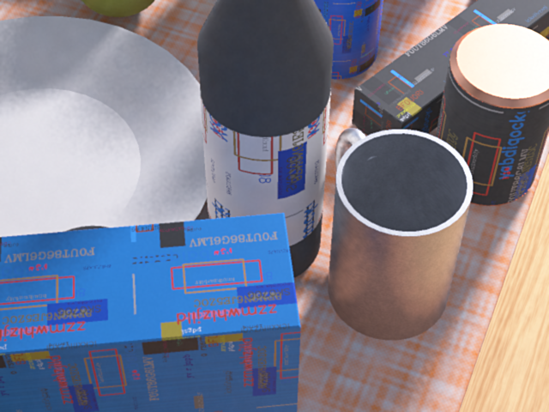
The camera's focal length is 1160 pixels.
Please determine whether the surface at 487,15 is closer to the camera than the can near 497,109.
1: No
2: Yes
Answer: 1
Please determine whether the surface at 16,388 is closer to the camera than the surface at 355,222.
1: No
2: Yes
Answer: 2
Please verify whether the lens is less than 400 millimetres from the mug near 402,197.
1: Yes
2: No
Answer: 2
Say the depth of the surface at 445,160.
1: 700 millimetres
2: 1445 millimetres
Answer: 1
